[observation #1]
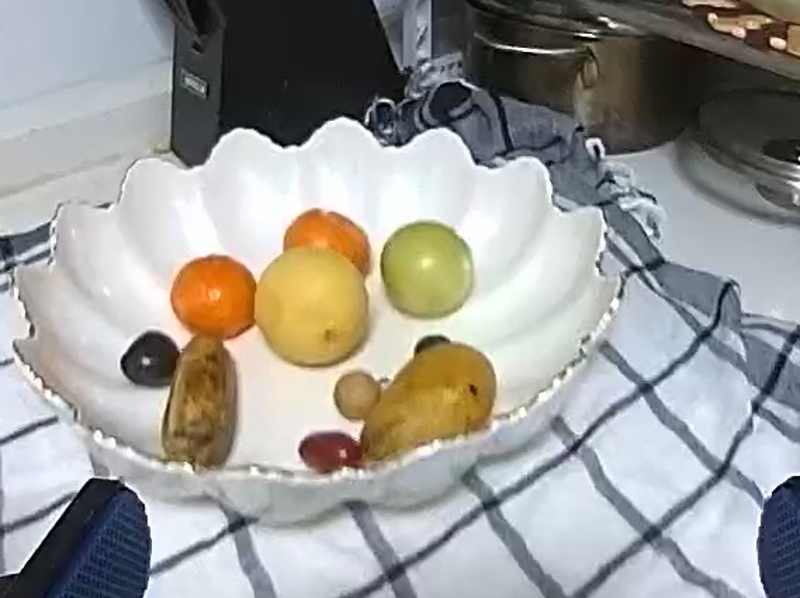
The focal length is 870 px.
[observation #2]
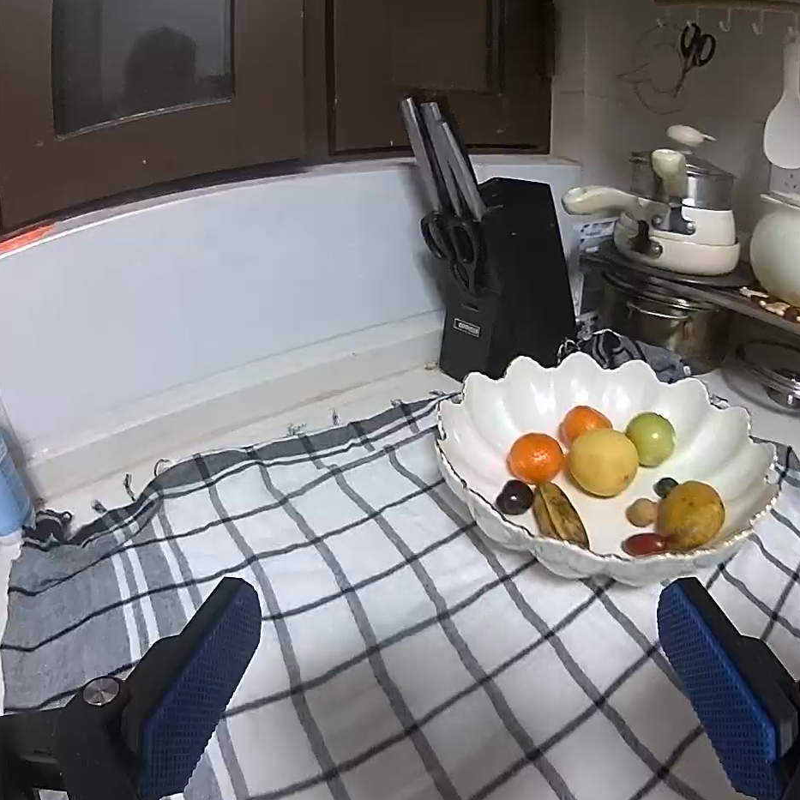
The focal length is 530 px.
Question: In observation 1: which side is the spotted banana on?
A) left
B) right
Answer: A) left

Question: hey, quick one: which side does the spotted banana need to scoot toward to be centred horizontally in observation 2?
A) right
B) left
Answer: B) left

